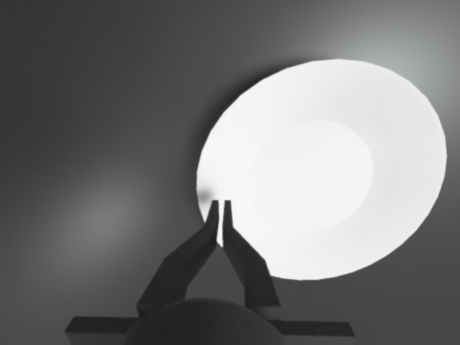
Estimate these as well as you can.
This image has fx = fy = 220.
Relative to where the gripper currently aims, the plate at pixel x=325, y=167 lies 8.3 cm to the right and 2.0 cm up.
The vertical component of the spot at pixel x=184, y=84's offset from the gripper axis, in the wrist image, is 8.2 cm up.
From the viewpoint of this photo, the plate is 18.1 cm away.
